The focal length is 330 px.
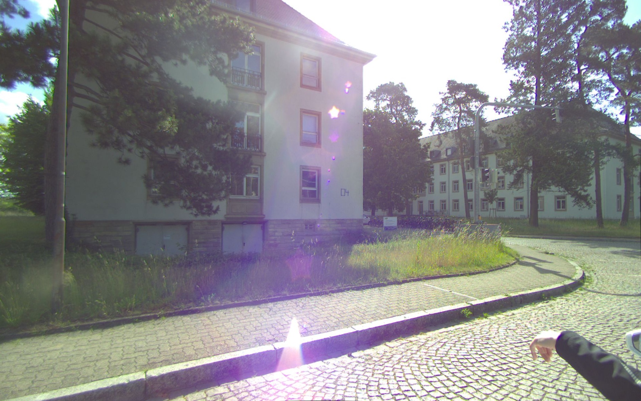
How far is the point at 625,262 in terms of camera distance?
10433mm

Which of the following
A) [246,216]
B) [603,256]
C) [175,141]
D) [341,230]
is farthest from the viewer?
[341,230]

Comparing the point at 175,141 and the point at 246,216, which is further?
the point at 246,216

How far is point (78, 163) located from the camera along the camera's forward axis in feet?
48.6

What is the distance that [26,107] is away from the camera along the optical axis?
131 ft

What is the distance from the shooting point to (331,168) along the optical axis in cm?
2170

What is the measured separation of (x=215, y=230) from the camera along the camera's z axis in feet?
58.5

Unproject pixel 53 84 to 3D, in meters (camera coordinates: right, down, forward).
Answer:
(-3.51, -1.48, 4.28)

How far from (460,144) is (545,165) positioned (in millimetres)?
25454

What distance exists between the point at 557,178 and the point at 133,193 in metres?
26.3

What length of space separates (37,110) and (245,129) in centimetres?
3286

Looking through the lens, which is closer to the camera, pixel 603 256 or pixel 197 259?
pixel 197 259

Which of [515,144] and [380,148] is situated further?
[380,148]

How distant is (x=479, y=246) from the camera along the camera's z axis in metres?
9.48

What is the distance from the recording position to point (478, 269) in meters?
8.18

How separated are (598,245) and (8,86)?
21101mm

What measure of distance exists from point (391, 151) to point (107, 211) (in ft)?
82.7

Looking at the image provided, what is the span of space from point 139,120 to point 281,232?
41.9ft

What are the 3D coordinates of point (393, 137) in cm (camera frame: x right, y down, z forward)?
(838, -748, 3924)

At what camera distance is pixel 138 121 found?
25.0ft

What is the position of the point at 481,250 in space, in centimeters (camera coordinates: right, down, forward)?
(475, 136, 985)

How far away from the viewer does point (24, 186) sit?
37.2 metres

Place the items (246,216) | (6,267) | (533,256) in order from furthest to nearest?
(246,216), (533,256), (6,267)
